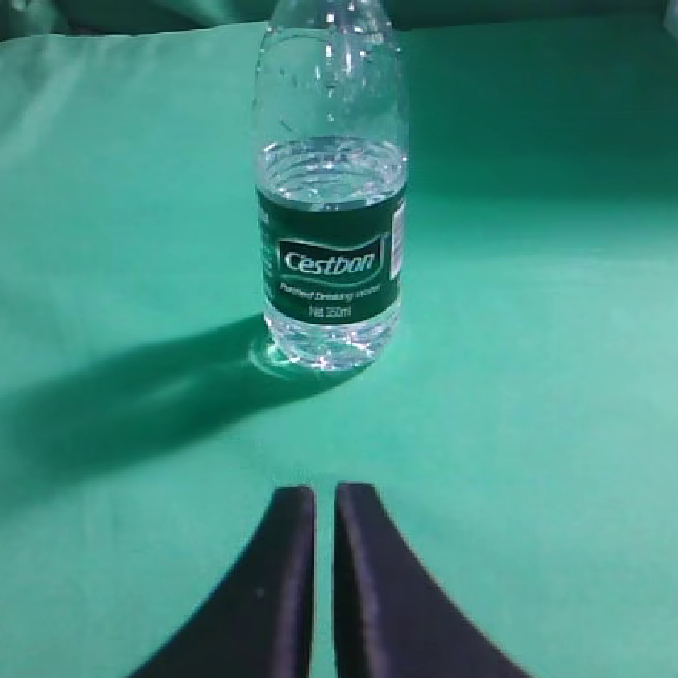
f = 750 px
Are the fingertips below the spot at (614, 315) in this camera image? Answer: Yes.
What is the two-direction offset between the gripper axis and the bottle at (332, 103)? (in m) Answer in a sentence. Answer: The in-plane displacement from the gripper axis to the bottle at (332, 103) amounts to 0.002 meters right and 0.061 meters up.
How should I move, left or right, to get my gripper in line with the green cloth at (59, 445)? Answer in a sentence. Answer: The side of the gripper that the green cloth at (59, 445) is on is the left.
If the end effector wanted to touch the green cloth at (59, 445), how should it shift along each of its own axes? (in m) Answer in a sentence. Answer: The TCP reaches the green cloth at (59, 445) after a tool-frame translation of 0.104 meters left, 0.067 meters down and 0.162 meters forward.
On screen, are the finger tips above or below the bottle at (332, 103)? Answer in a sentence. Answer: In the 2D image, the finger tips are below the bottle at (332, 103).
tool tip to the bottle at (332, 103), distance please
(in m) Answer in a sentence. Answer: Right now, the bottle at (332, 103) is 0.175 meters from the gripper tips.
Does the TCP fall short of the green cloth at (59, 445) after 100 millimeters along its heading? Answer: yes
